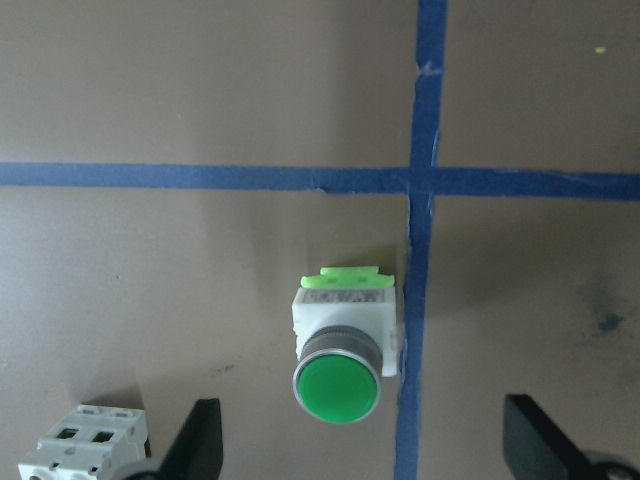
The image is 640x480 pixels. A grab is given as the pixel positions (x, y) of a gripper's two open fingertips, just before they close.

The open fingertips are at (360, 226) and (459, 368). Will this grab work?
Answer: No

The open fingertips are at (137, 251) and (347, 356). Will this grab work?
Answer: No

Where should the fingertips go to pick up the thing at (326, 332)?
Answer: [[244, 273], [439, 396]]

